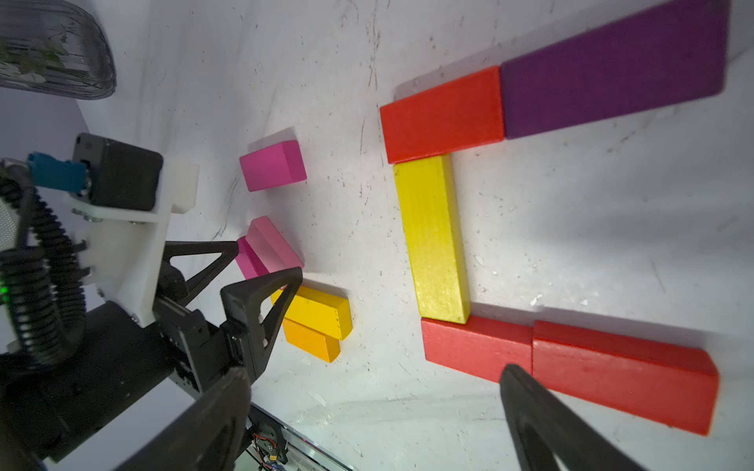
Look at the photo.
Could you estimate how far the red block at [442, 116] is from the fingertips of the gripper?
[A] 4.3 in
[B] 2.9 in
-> [A] 4.3 in
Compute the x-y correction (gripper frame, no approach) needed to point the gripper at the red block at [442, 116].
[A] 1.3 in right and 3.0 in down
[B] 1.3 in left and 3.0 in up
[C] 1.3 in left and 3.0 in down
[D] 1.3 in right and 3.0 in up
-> [D] 1.3 in right and 3.0 in up
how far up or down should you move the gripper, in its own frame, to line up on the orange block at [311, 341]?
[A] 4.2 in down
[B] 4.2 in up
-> [A] 4.2 in down
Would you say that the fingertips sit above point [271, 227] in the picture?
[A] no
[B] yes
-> [A] no
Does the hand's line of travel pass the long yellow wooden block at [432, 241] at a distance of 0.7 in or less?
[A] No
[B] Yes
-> [A] No
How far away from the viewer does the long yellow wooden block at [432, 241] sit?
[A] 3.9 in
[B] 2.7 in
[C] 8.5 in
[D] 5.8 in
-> [D] 5.8 in
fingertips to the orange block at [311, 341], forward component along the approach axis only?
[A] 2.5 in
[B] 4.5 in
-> [B] 4.5 in
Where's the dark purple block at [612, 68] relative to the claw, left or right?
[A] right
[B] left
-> [A] right
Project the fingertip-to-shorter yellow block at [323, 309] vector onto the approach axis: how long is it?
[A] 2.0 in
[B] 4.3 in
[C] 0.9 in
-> [B] 4.3 in
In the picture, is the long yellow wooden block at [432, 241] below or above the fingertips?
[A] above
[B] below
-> [A] above
